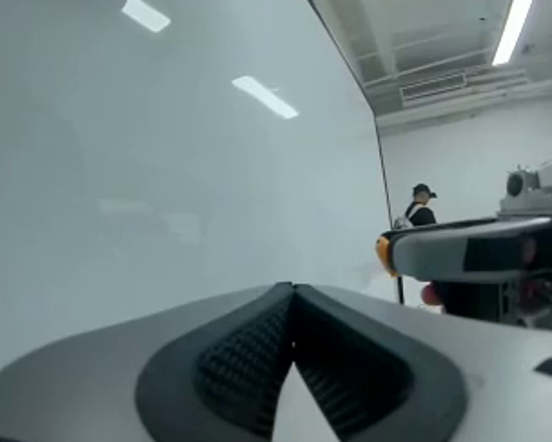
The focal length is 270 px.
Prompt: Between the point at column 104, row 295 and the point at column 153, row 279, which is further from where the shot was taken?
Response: the point at column 153, row 279

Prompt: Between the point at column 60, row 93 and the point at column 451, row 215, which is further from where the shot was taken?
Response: the point at column 451, row 215

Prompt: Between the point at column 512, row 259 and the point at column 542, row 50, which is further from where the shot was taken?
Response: the point at column 542, row 50

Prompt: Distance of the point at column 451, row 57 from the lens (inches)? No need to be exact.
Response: 124 inches

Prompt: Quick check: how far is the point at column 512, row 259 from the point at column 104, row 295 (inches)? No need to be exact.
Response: 8 inches

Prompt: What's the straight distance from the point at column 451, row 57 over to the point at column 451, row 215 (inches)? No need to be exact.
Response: 96 inches

